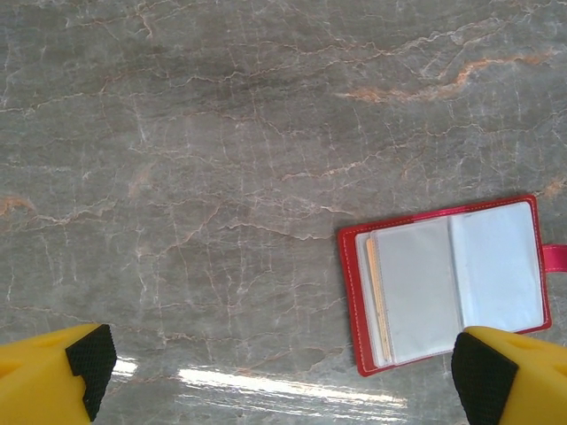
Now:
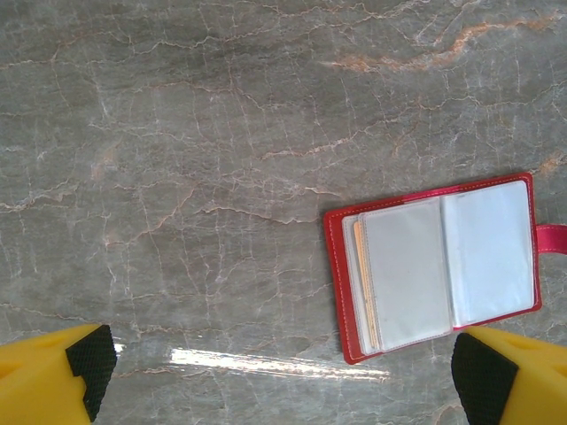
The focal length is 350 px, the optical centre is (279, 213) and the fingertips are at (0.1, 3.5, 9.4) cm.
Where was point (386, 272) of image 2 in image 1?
[397, 287]
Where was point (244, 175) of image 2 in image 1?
[265, 195]
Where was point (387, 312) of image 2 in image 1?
[399, 325]
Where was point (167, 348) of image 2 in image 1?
[191, 355]
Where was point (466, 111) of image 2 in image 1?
[470, 137]
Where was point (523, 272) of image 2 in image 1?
[531, 290]
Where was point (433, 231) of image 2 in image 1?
[442, 248]
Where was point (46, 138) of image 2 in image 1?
[91, 160]
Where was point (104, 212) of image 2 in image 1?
[138, 227]
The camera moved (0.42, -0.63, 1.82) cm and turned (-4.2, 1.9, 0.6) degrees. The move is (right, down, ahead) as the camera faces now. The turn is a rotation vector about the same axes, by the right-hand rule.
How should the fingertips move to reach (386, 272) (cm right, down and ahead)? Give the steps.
In image 1: (397, 287)
Lens distortion: small
Corrected for the turn = (397, 287) rotated by (4.2, -1.9, -0.6) degrees = (383, 259)
Shift in y = 259 - 272 = -13 px
Pixels from centre = 259 - 213 = 46 px
Depth = (focal length * move down - pixels from centre * move ahead) / shift = (350 * (-0.63) - 46 * 1.82) / (-13) = (-220.5 - 83.72) / (-13) = -304.22 / (-13) = 23.4 cm
Right of the camera = (x - centre x) * depth / focal length = (386 - 279) * 23.4 / 350 = 7.2 cm
Down from the camera = (y - centre y) * depth / focal length = (272 - 213) * 23.4 / 350 = 3.9 cm
Offset = (right, down, depth) - fingertips = (7.2, 3.9, 23.4) - (0.1, 3.5, 9.4) = (7.1, 0.4, 14.0) cm
Would the fingertips close on that exact spot? no
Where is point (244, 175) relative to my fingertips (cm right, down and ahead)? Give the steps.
In image 1: (265, 195)
Lens distortion: small
Corrected for the turn = (265, 195) rotated by (4.2, -1.9, -0.6) degrees = (253, 169)
Shift in x = 253 - 244 = 9 px, too small to triangulate
Estimated depth ~ 21.4 cm
Right of the camera = (x - centre x) * depth / focal length = (244 - 279) * 21.4 / 350 = -2.1 cm
Down from the camera = (y - centre y) * depth / focal length = (175 - 213) * 21.4 / 350 = -2.3 cm
Offset = (right, down, depth) - fingertips = (-2.1, -2.3, 21.4) - (0.1, 3.5, 9.4) = (-2.2, -5.8, 12.0) cm
Would the fingertips close on that exact spot? no
